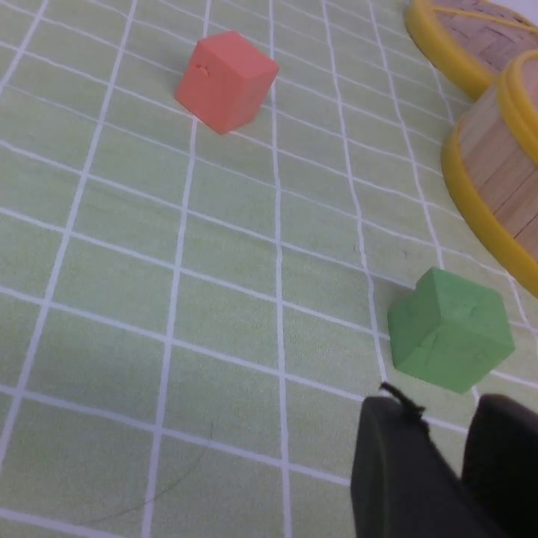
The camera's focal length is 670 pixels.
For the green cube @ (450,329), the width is 5.4 cm.
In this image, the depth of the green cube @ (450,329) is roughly 27.7 cm.
